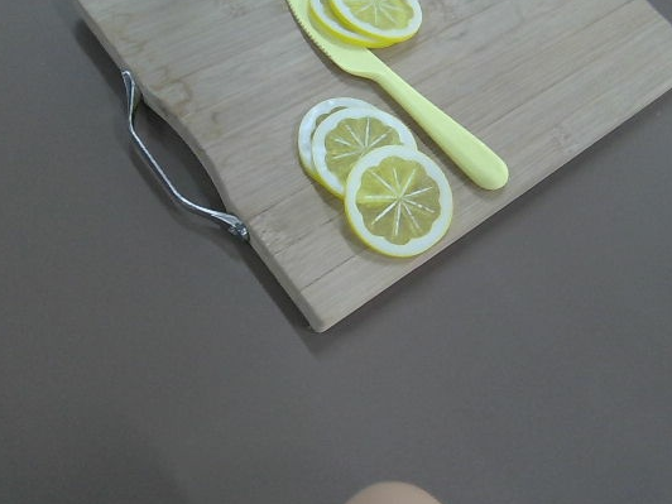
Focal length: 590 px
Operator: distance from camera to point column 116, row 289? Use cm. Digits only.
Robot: 28.6
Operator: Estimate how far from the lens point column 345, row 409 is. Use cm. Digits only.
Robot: 27.8
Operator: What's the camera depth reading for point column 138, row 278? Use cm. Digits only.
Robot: 29.0
